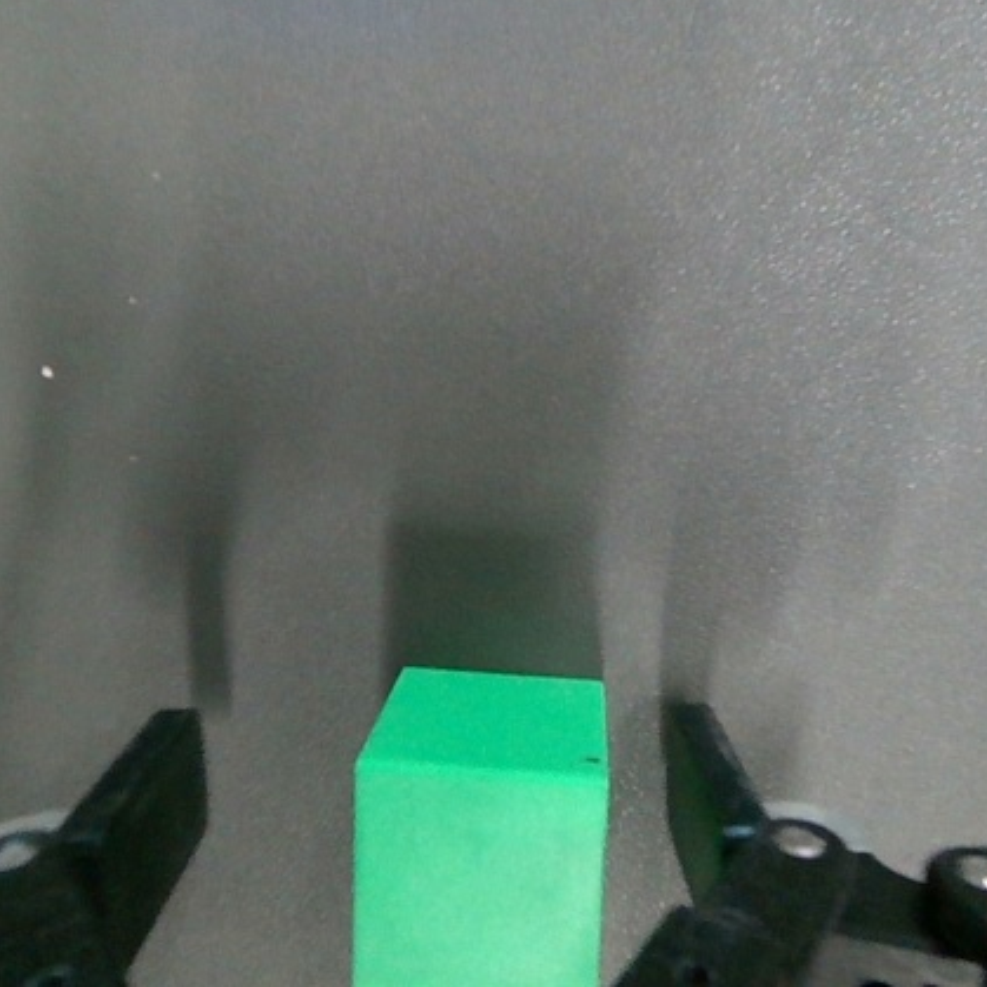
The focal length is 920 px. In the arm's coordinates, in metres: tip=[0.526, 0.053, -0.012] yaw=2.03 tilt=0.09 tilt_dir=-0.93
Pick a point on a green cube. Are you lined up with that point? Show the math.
Green cube: pixel (484, 835)
Where the gripper would land: (437, 776)
Gap right in the image ≈ 0.013 m
Gap up in the image ≈ 0.015 m, ignoring height (the point only appears below the landing spot because of the viewpoint)
Image right, in the arm's axes = (cos(yaw), sin(yaw)) = (cos(2.03), sin(2.03)) = (-0.443, 0.896)
Image up, in the arm's axes = (-sin(yaw), cos(yaw)) = (-0.896, -0.443)
Move = gap right · image right + gap up · image up = 0.013 · (-0.443, 0.896) + 0.015 · (-0.896, -0.443) = (-0.019, 0.005) m
Target = tip + move = (0.526, 0.053) + (-0.019, 0.005) = (0.507, 0.058) m
Distance to move = √((-0.019)² + 0.005²) = 0.01965 m
Lined up (within 0.02 m)? 0.01965 < 0.02, so yes
